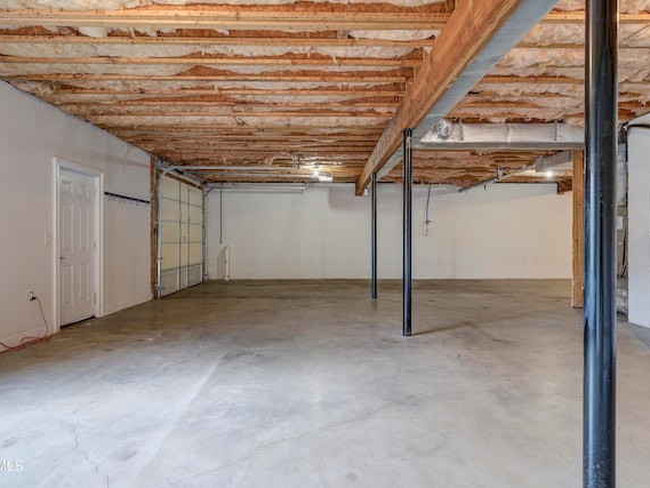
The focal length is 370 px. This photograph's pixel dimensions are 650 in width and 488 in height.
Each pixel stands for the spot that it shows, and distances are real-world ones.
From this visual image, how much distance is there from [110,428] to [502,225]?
1002cm

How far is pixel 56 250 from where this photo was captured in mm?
4268

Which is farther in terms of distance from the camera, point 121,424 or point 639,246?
point 639,246

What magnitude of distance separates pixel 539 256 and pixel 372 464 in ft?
32.6

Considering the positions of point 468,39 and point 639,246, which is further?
point 639,246

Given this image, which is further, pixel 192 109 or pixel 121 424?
pixel 192 109

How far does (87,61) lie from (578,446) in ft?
14.6

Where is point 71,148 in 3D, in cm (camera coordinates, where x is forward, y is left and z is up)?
(457, 311, 118)

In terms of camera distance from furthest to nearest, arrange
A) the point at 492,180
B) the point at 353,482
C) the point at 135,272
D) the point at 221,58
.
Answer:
the point at 492,180 > the point at 135,272 > the point at 221,58 > the point at 353,482

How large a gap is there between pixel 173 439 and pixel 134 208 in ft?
16.2

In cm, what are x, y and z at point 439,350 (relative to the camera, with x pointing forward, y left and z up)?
(359, -111, -103)

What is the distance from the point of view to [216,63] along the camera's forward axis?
126 inches

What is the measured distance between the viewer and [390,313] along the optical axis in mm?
5356

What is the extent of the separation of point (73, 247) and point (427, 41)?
462 centimetres

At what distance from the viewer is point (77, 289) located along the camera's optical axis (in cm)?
480

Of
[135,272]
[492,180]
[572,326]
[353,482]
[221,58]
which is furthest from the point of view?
[492,180]

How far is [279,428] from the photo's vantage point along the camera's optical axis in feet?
6.93

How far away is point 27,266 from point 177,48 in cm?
277

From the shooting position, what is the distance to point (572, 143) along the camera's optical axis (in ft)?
16.0

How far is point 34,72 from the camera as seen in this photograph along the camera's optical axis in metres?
3.43

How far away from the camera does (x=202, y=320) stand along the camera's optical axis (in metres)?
4.97

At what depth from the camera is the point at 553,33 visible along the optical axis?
273 centimetres

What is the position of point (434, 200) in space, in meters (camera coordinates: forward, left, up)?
(10.03, -2.98, 1.18)
